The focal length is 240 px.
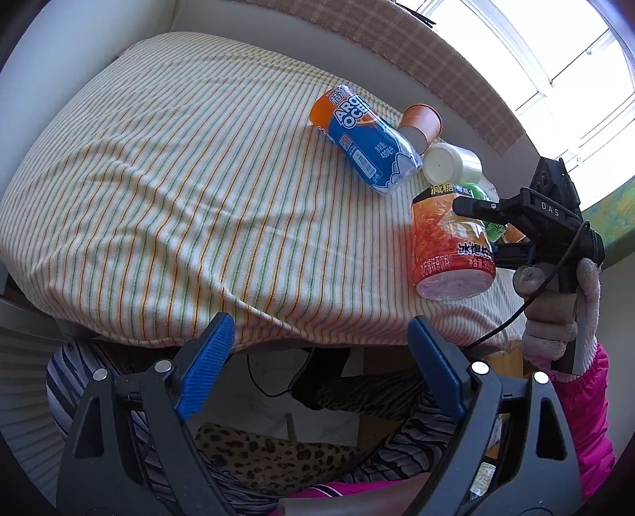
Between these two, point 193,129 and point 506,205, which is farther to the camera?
point 193,129

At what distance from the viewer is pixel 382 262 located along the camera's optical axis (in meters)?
0.229

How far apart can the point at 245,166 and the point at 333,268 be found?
11.8 centimetres

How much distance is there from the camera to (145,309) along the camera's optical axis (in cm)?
12.4

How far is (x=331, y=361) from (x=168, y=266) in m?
0.544

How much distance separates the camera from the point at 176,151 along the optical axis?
0.174m

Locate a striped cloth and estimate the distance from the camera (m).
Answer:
(179, 191), 0.163 m

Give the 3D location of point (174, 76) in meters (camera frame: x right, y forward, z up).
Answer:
(-0.178, 0.204, 0.216)

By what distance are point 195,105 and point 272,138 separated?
0.312 feet

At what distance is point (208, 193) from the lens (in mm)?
175

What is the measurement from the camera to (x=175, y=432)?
0.136ft

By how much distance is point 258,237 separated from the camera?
0.180 m

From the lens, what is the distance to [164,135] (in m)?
0.172

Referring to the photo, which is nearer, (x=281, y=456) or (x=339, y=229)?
(x=339, y=229)

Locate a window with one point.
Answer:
(536,52)

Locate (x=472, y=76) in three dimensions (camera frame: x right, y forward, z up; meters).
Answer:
(0.361, 0.377, 0.409)

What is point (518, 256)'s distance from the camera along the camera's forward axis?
20.5cm

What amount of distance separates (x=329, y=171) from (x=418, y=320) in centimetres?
18.8
